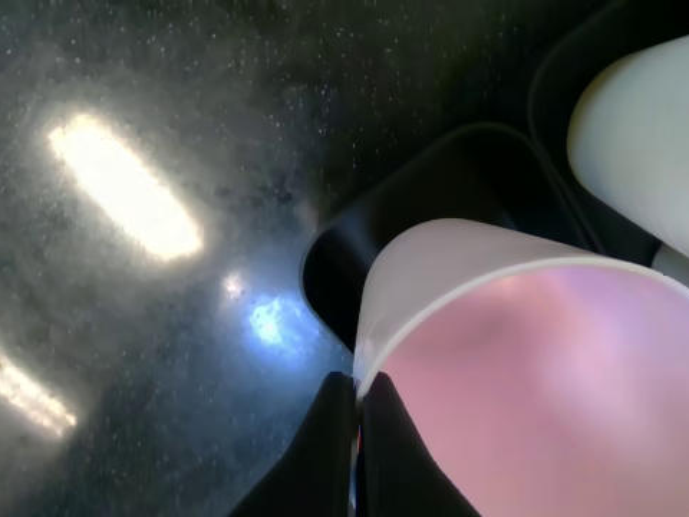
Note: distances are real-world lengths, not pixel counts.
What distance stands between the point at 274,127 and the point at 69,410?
15.3 cm

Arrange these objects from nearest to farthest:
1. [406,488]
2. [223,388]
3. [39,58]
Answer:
[406,488]
[39,58]
[223,388]

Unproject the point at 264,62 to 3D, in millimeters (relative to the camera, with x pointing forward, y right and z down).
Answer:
(168, -29, -71)

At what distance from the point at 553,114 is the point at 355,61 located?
0.079 m

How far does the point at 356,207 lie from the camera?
0.186 metres

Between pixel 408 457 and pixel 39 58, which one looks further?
pixel 39 58

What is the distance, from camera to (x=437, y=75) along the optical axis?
0.580ft

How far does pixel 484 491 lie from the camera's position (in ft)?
0.406

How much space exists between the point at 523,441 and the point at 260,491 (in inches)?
3.80

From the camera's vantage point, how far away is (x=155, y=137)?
171 mm

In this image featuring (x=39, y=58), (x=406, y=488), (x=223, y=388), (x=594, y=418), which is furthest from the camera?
(x=223, y=388)

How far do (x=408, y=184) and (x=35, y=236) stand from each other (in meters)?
0.147

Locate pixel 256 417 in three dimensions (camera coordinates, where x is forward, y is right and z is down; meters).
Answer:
(0.214, -0.041, 0.074)

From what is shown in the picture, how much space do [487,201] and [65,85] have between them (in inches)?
6.50

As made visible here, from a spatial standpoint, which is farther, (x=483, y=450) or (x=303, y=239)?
(x=303, y=239)

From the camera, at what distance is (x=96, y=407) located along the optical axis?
20.2cm

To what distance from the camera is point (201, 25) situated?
162mm

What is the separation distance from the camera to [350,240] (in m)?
0.191

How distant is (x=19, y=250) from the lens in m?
0.177

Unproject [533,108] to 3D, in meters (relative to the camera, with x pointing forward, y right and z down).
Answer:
(0.179, 0.072, -0.057)

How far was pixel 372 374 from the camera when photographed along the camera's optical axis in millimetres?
89

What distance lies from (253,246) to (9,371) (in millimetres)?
117

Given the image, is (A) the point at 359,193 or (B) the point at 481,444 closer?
(B) the point at 481,444
